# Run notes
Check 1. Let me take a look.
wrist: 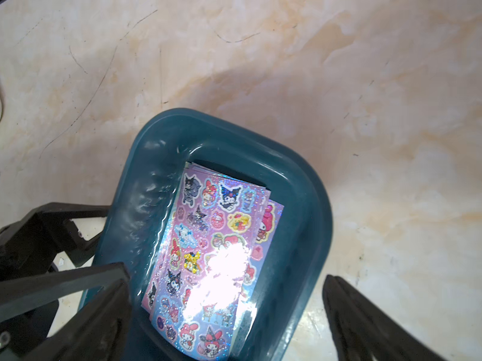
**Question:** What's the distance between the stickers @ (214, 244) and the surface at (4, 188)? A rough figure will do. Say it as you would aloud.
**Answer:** sixteen inches

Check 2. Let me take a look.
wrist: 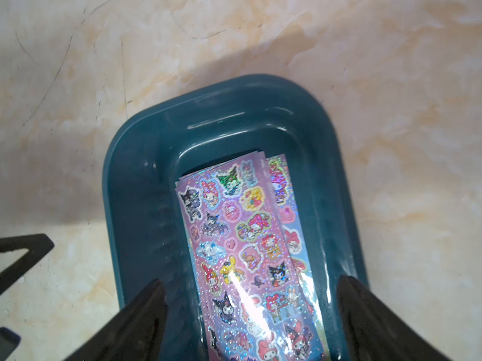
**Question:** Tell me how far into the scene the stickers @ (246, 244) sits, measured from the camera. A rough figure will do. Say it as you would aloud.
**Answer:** seven inches

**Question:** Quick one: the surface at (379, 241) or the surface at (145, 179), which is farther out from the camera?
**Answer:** the surface at (145, 179)

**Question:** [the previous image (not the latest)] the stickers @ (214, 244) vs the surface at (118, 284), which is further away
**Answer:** the stickers @ (214, 244)

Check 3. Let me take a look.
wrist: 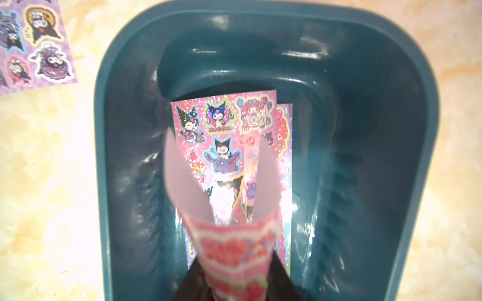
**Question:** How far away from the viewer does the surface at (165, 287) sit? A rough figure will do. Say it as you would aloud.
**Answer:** six inches

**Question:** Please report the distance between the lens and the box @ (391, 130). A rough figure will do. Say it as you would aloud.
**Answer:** four inches

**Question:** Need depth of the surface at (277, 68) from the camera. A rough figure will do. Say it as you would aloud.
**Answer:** five inches

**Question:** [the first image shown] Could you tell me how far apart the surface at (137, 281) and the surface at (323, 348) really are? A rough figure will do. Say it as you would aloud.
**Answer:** seven inches

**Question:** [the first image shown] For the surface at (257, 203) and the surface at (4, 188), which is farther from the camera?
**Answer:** the surface at (4, 188)

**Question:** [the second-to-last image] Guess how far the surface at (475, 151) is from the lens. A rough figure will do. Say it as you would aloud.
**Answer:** five inches

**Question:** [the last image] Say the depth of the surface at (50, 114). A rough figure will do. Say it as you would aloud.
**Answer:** six inches

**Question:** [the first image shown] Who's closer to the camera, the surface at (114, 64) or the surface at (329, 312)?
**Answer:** the surface at (329, 312)

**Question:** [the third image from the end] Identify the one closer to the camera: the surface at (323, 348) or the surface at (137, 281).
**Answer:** the surface at (323, 348)

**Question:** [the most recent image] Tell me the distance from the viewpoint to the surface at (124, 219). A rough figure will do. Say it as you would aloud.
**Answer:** four inches

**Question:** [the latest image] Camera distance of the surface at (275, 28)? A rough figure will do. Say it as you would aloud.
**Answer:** three inches

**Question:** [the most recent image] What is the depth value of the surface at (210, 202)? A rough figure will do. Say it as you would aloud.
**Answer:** six inches

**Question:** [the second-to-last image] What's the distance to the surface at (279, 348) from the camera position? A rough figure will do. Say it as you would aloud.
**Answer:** seven inches

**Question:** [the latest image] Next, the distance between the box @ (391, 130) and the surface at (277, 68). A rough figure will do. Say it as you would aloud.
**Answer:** three inches

